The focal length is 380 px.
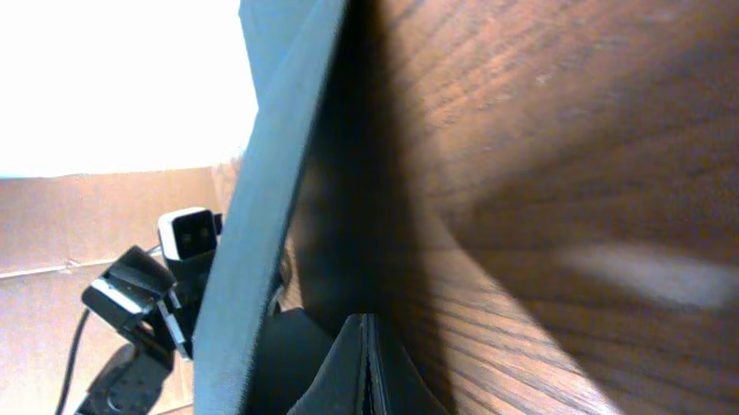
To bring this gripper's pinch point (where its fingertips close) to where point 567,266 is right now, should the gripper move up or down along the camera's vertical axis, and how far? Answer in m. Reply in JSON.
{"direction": "up", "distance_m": 0.023}

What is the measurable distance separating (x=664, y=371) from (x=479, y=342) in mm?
48

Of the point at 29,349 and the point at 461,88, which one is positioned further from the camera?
the point at 29,349

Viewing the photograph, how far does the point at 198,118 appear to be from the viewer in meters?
0.685

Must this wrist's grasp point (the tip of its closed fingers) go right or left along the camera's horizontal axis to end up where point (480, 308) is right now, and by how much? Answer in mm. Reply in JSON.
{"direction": "right", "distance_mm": 31}

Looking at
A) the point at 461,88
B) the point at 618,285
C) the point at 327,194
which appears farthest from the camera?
the point at 327,194

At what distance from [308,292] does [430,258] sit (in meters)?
0.177

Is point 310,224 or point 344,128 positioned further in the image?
point 310,224

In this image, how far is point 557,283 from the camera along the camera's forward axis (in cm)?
7.7

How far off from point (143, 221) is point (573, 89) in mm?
1043

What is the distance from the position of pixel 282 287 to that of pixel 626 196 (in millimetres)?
336

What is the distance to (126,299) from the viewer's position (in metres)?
0.369

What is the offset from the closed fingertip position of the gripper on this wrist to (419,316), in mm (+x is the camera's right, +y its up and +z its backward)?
(19, -5, -38)

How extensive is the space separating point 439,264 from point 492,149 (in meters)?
0.043

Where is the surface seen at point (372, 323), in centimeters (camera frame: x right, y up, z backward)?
(0.1, -2.7, -8.6)

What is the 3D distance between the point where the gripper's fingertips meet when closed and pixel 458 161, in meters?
0.052

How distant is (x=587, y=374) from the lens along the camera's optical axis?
7.5 centimetres

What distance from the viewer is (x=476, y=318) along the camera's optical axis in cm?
10.4

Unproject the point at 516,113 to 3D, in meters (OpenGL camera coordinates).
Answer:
(0.031, 0.019, -0.077)

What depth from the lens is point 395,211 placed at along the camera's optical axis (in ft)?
0.438

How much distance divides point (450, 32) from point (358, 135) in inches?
2.51

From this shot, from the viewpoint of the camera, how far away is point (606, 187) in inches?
2.51

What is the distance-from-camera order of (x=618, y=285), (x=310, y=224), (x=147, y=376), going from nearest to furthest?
1. (x=618, y=285)
2. (x=310, y=224)
3. (x=147, y=376)

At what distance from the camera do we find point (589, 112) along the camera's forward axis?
0.208 feet

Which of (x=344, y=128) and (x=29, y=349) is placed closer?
(x=344, y=128)

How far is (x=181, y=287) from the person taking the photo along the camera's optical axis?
33.0cm

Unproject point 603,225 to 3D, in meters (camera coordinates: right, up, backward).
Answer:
(0.042, -0.003, -0.066)
